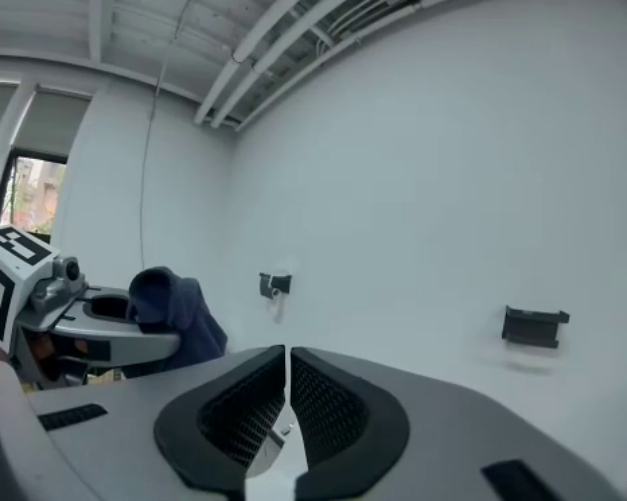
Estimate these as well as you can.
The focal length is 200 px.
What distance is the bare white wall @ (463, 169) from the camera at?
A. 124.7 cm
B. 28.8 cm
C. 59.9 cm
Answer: C
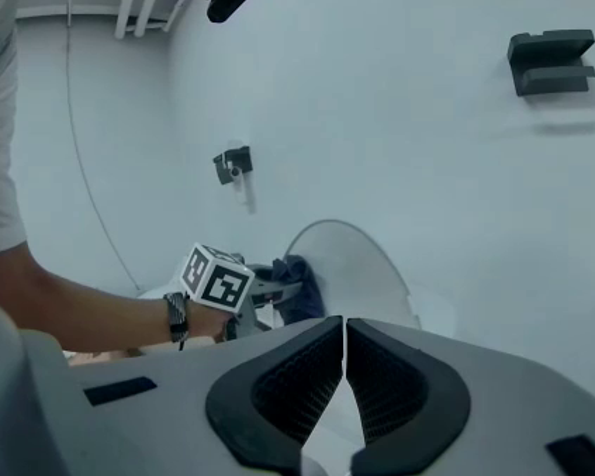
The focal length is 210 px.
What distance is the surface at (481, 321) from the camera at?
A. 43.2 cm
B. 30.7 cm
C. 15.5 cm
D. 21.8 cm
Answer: A
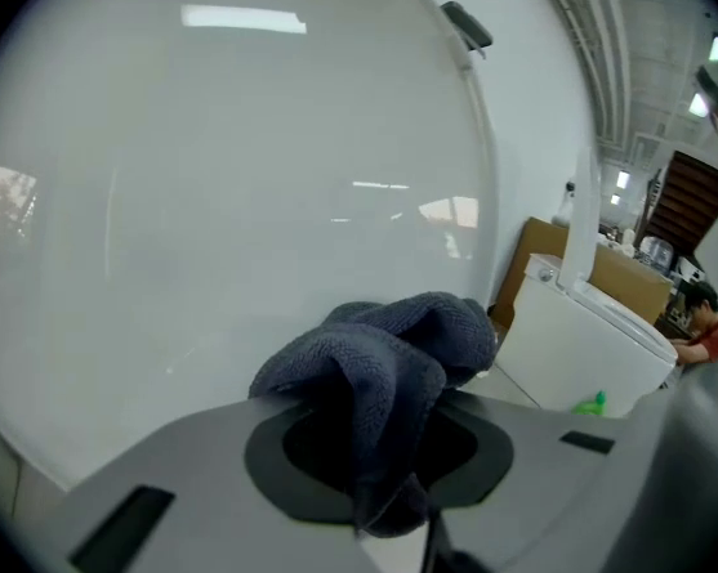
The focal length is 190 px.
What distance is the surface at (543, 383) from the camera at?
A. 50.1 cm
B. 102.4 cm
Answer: A
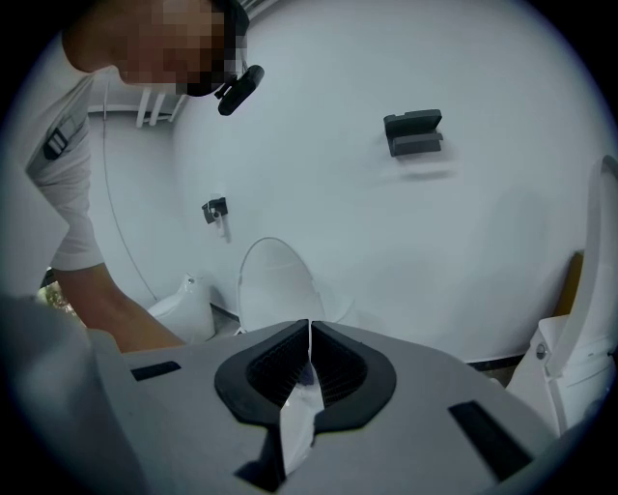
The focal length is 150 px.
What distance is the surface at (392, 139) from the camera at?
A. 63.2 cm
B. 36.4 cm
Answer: B
